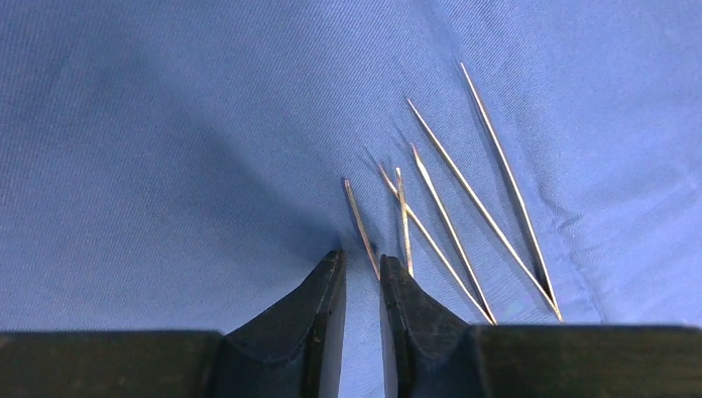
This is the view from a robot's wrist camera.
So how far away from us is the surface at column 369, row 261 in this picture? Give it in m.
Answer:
0.153 m
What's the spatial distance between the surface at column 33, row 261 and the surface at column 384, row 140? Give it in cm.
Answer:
10.3 cm
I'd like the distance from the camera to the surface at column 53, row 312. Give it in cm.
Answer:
13.0 cm
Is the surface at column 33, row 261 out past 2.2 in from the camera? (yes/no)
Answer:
yes
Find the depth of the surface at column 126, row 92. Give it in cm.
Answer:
10.5 cm
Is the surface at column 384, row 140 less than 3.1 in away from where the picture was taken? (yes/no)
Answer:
no
